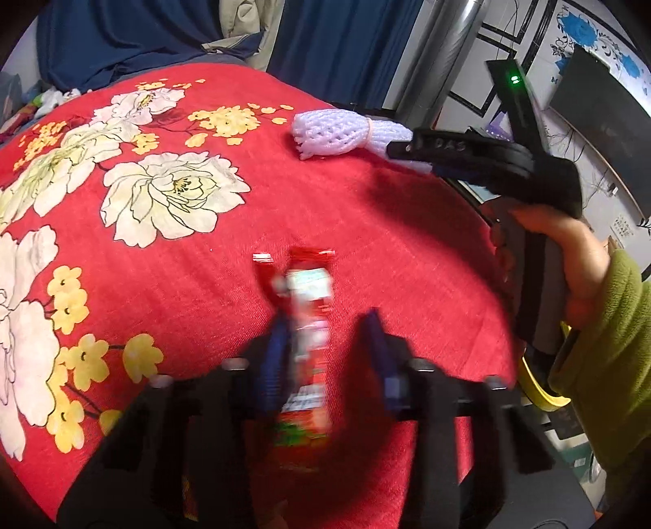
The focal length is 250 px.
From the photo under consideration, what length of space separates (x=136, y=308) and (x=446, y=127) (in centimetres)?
266.3

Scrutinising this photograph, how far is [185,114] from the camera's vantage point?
0.220 meters

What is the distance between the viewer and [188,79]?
0.969ft

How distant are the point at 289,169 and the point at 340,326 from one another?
0.137 metres

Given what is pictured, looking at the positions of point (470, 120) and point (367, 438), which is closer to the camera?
point (367, 438)

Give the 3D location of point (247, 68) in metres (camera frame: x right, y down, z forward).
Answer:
(-0.155, -0.377, 0.374)

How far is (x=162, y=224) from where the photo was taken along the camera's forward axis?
0.126 m

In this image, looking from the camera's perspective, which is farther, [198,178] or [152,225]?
[198,178]

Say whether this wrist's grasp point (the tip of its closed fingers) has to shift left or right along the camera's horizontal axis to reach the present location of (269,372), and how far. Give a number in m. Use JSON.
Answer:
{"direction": "left", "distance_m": 0.018}

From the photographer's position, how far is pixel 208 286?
11.5 centimetres

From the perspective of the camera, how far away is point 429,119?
1.955 m

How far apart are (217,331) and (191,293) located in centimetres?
2.4

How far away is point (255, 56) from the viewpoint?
115.8 cm

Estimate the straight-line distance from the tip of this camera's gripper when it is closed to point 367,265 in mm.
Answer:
45

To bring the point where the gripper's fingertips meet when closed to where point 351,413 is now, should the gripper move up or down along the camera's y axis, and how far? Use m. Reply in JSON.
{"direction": "down", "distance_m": 0.034}

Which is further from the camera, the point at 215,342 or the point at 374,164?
the point at 374,164

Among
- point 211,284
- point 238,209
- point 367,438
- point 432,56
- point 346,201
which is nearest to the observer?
point 367,438

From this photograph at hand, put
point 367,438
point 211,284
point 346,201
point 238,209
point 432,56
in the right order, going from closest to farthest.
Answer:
point 367,438
point 211,284
point 238,209
point 346,201
point 432,56

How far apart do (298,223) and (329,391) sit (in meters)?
0.102

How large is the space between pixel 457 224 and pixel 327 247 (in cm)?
14.0

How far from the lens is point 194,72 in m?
0.323

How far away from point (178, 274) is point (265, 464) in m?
0.099

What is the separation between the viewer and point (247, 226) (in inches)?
5.78

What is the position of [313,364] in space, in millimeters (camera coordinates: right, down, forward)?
(-5, 41, 91)

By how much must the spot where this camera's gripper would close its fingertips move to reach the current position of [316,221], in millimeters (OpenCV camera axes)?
(-6, -59, 34)

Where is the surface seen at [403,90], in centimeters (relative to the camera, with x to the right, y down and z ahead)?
(76.0, -164.9, 197.3)

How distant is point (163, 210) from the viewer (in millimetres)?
131
